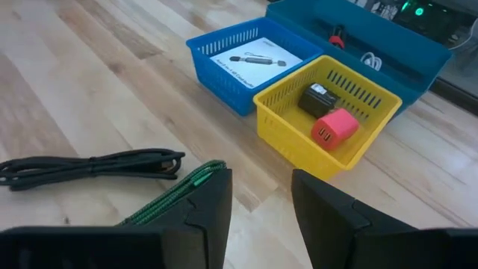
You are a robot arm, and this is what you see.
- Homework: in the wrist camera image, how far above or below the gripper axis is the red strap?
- It's 6.7 centimeters up.
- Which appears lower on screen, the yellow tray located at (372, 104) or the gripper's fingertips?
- The gripper's fingertips are lower in the photo.
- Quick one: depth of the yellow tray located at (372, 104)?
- Maybe 30.7 centimeters.
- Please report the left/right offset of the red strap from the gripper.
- Probably 16.5 centimeters right.
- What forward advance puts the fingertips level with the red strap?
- Roughly 37.3 centimeters ahead of the tips.
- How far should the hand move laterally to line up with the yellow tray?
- 15.7 centimeters right, roughly.
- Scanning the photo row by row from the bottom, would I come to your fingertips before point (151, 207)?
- No.
